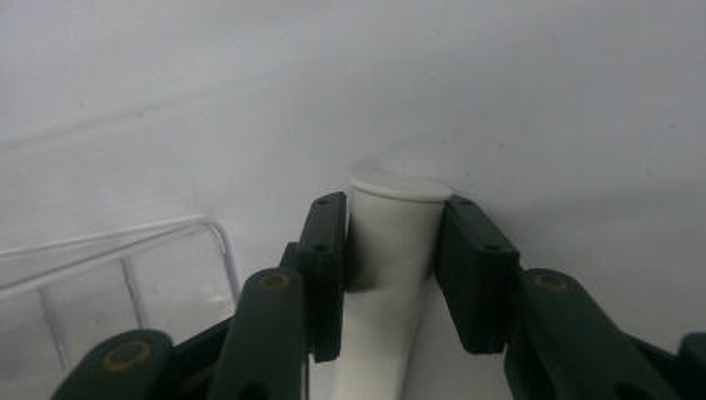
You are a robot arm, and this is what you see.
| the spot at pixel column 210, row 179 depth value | 12.1 centimeters |
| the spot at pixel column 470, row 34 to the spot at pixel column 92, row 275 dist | 15.6 centimeters |
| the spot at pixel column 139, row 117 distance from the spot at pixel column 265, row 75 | 4.8 centimeters |
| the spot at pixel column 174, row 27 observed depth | 11.5 centimeters |
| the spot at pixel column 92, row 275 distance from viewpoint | 13.7 centimeters |
